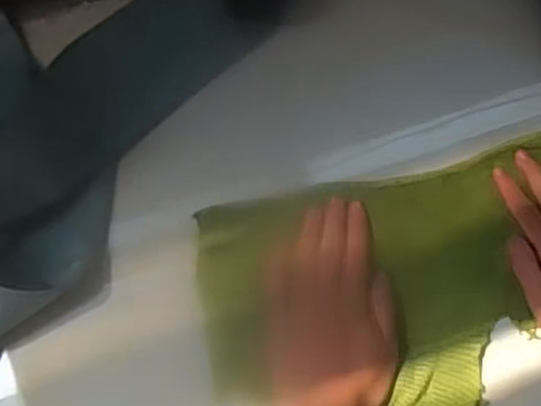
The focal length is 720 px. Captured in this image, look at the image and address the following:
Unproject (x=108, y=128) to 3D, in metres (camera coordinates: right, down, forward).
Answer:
(-0.124, -0.058, 0.598)

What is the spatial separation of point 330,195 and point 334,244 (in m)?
0.04

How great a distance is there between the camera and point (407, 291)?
1.826ft

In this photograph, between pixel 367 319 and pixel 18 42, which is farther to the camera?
pixel 18 42

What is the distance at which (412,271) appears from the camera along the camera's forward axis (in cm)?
55.8

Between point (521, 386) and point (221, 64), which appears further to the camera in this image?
point (221, 64)

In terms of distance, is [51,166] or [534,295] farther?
[51,166]

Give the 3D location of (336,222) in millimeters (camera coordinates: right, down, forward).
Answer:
(52, 15, 561)

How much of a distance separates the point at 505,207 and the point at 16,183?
374 millimetres

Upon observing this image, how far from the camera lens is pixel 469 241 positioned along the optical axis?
556 millimetres

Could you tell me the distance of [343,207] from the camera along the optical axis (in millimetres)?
563

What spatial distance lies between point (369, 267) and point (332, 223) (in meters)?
0.04

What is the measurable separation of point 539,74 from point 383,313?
0.763ft

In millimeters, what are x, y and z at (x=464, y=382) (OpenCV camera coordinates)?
(151, 139, 541)

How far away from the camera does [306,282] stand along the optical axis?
555 millimetres

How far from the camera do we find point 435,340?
552 millimetres

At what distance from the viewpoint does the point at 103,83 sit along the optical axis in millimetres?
599

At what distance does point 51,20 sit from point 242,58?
15.3cm

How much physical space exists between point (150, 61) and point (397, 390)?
325 millimetres

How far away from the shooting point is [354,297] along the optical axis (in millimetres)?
546

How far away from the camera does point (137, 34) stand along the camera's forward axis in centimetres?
60.1
